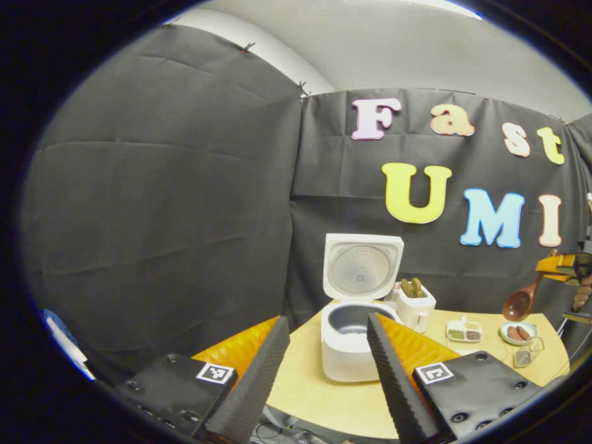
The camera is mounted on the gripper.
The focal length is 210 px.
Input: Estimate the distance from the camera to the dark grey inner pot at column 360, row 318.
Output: 0.624 m
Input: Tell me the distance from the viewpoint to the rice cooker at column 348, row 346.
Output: 0.395 m
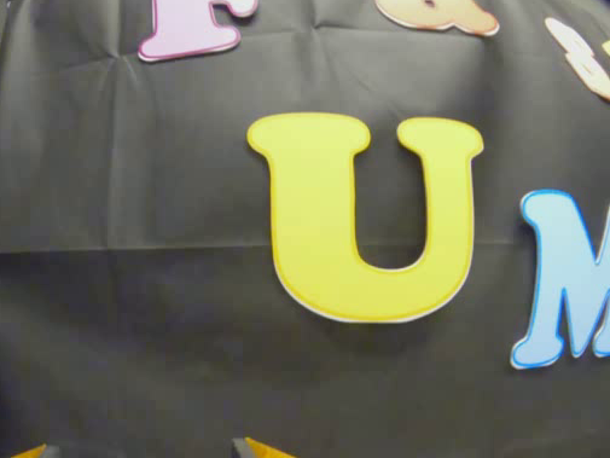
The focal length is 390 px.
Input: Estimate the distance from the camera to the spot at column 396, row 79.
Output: 0.604 m
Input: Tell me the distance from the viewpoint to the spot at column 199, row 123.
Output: 0.602 m
